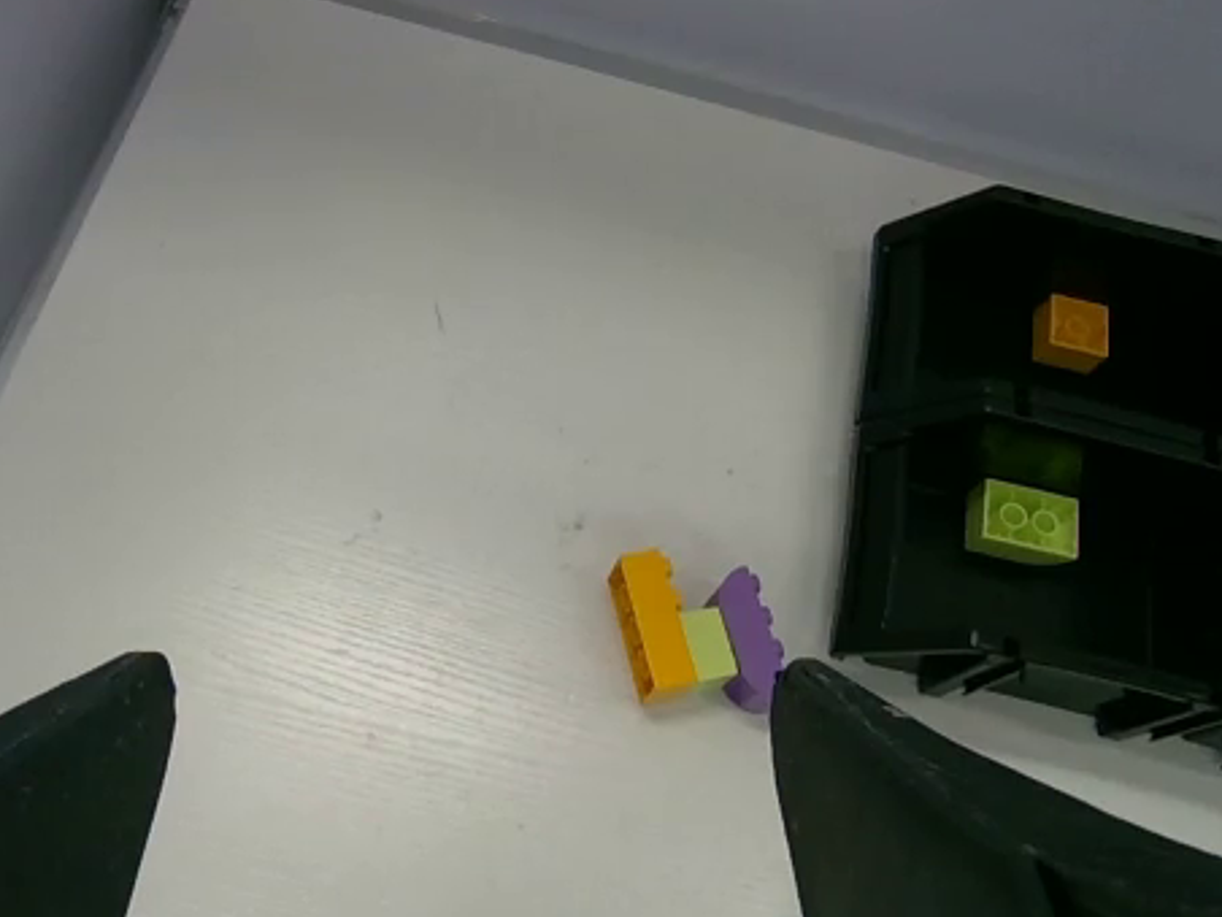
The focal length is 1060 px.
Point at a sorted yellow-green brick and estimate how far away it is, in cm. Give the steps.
Position in the image: (1020, 526)
Edges: (968, 512), (1076, 537)
Apparent size = √((1076 − 968)² + (537 − 512)²) = 111 px
True size ≈ 5.3 cm
Depth = focal length × true size / apparent size = 1060 × 5.3 / 111 = 50.6 cm
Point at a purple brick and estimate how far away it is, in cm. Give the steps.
Position in the image: (739, 601)
Edges: (735, 568), (761, 712)
Apparent size = √((761 − 735)² + (712 − 568)²) = 146 px
True size ≈ 6.5 cm
Depth = focal length × true size / apparent size = 1060 × 6.5 / 146 = 47.2 cm
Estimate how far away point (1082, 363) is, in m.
0.551
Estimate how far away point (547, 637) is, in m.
0.491
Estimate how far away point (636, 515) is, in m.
0.517
